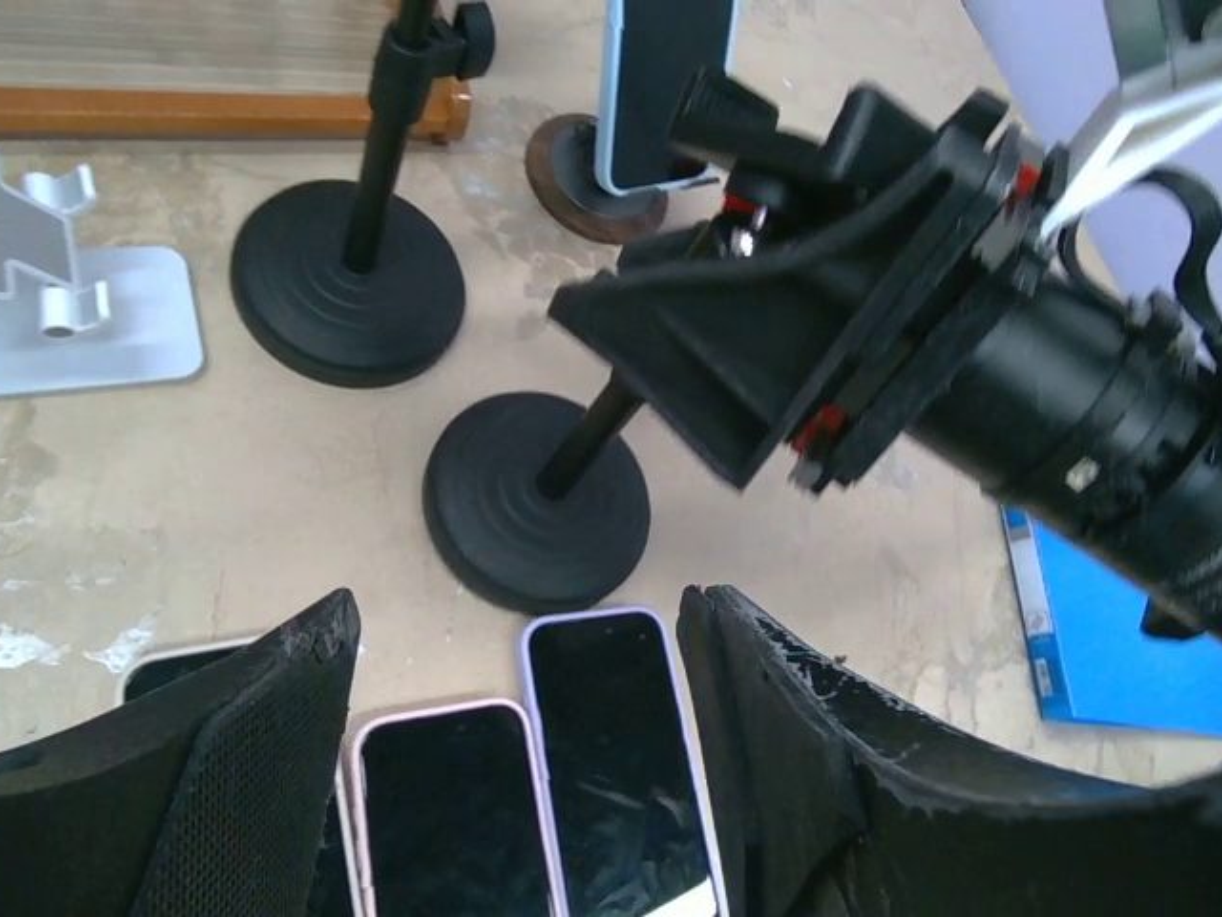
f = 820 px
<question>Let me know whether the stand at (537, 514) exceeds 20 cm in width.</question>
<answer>No.</answer>
